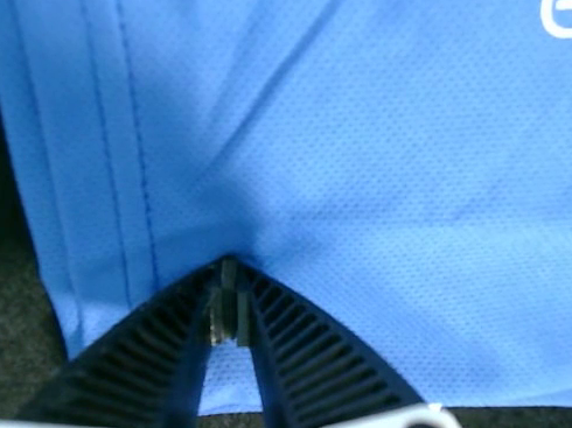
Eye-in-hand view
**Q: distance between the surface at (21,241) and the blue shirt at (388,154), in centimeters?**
Roughly 9.7 centimeters in a straight line.

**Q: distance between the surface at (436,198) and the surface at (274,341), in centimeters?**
Roughly 6.1 centimeters in a straight line.

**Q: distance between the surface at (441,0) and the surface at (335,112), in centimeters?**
Roughly 3.5 centimeters in a straight line.

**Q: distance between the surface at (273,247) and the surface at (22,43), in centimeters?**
Roughly 7.7 centimeters in a straight line.

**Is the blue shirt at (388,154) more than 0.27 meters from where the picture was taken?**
No

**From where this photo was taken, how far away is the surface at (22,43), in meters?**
Approximately 0.122 meters.

